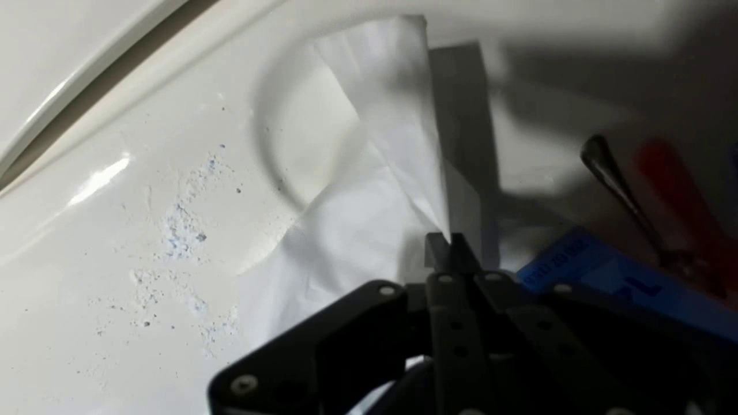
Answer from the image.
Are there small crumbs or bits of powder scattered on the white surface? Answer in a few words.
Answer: Yes, there are.
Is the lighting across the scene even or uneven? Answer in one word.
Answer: Uneven
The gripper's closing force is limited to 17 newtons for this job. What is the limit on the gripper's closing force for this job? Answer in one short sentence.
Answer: The closing force is limited to 17 newtons.
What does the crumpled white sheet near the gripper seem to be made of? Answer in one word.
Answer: Paper
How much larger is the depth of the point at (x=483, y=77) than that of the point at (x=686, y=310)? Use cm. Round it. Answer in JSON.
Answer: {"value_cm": 4}
